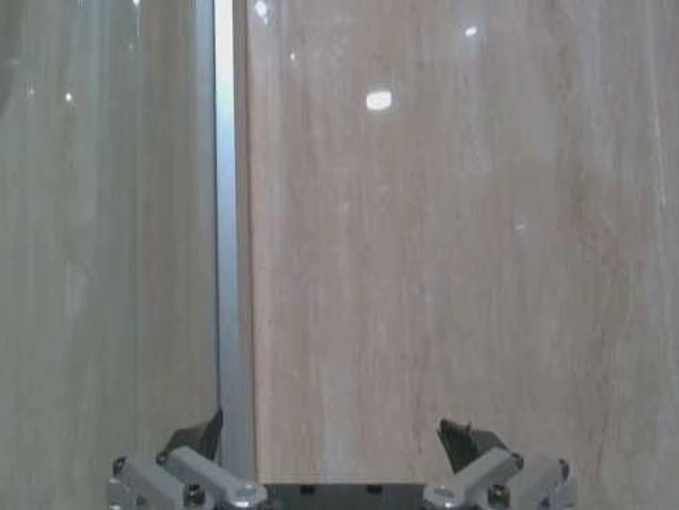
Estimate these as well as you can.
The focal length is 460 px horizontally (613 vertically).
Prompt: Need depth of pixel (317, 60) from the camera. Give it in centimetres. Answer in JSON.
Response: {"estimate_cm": 54.4}

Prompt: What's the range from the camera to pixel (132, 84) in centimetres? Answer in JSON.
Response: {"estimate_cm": 55.9}

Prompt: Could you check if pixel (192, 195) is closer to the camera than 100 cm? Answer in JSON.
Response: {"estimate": true}

